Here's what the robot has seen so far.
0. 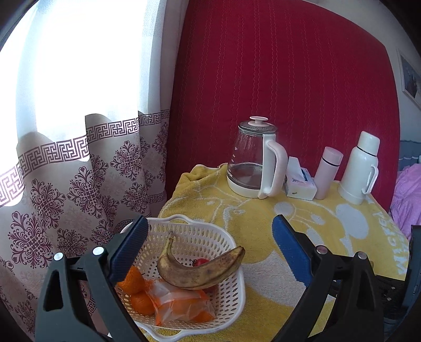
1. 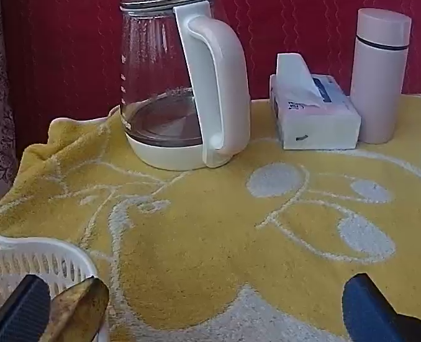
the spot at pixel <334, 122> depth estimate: 41.5 cm
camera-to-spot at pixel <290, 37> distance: 79.3 cm
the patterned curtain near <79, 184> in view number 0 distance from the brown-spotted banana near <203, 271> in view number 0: 34.3 cm
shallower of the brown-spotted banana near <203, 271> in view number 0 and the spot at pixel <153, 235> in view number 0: the brown-spotted banana near <203, 271> in view number 0
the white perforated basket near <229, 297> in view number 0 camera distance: 15.6 cm
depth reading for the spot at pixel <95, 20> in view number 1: 78.4 cm
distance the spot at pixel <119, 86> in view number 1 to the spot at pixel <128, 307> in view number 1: 67.5 cm
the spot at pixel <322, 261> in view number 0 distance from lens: 5.6 cm
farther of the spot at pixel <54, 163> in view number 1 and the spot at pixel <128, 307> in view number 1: the spot at pixel <54, 163> in view number 1
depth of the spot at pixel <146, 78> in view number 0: 54.2 cm
